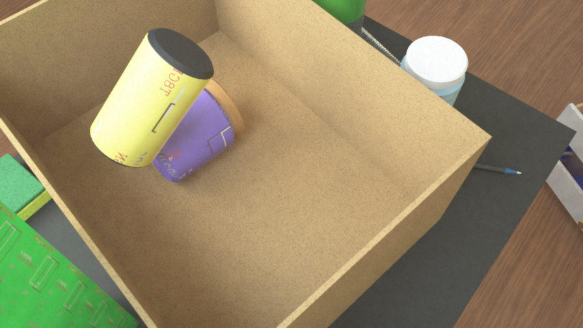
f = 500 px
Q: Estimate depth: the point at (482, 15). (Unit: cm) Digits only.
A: 201.3
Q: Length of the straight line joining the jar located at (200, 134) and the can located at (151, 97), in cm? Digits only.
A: 11.1
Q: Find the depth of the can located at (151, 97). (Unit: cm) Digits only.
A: 42.8
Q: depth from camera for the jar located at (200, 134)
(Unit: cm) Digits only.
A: 53.3
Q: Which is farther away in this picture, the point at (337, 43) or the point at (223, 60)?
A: point at (223, 60)
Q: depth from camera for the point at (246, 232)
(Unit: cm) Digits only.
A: 55.2
